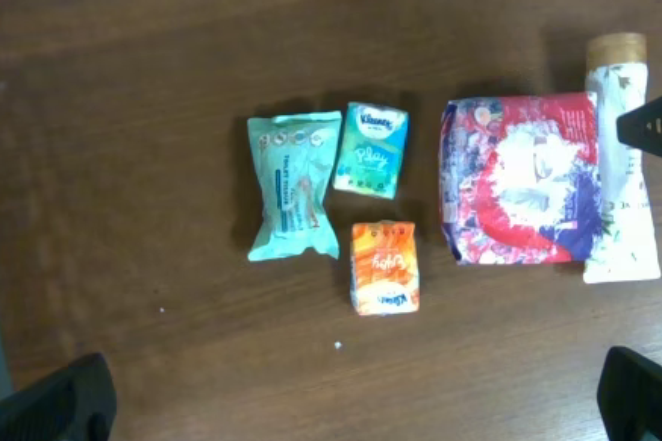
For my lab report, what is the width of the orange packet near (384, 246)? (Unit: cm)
5.4 cm
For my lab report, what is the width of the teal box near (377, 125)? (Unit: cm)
5.1 cm
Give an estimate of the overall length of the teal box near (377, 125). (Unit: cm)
7.5 cm
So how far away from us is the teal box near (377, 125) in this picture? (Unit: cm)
41.5 cm
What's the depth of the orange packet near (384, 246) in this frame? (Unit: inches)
16.0 in
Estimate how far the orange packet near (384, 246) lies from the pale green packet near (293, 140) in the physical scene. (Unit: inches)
4.5 in
